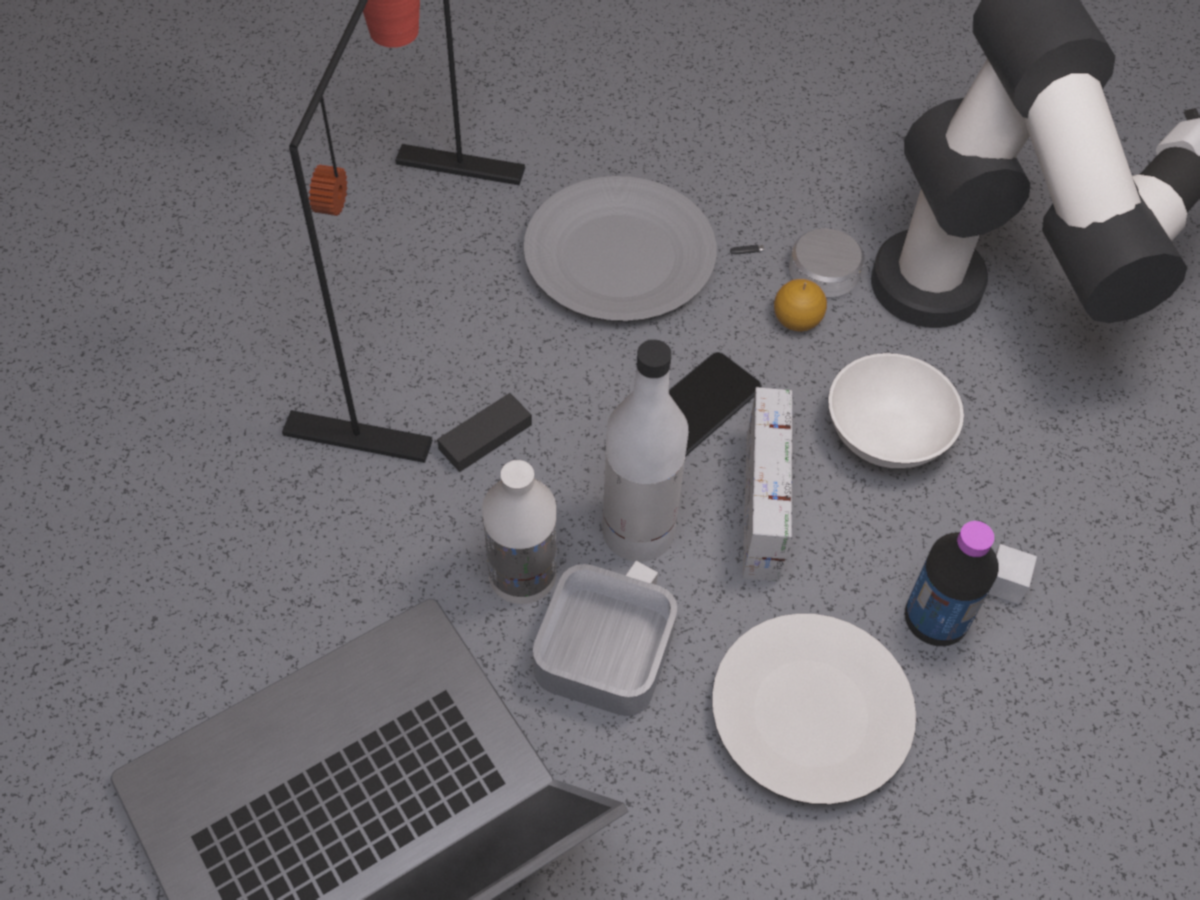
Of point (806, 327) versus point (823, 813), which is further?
point (806, 327)

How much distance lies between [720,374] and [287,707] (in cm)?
59.3

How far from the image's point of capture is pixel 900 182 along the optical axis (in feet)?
5.635

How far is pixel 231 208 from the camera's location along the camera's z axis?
1.668 metres

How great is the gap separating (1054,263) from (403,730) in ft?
3.129

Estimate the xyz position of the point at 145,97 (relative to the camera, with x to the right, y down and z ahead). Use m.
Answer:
(-0.591, -0.458, 1.773)

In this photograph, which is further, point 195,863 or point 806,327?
point 806,327

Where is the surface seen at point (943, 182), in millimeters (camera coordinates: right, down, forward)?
(357, -278, 1416)

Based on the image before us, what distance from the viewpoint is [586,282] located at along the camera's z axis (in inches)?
63.34

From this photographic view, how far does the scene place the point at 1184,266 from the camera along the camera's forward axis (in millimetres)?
1310

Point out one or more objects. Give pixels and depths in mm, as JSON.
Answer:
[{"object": "plate", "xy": [814, 708], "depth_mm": 1315}, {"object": "laptop", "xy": [358, 783], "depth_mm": 1256}]

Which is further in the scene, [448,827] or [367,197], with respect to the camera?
[367,197]

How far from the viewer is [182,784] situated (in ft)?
4.106

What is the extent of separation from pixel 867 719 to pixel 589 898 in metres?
0.316

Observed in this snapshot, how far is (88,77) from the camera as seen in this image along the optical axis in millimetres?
1792

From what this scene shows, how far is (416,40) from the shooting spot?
72.71 inches

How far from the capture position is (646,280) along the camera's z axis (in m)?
1.613

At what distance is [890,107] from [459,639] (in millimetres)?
939
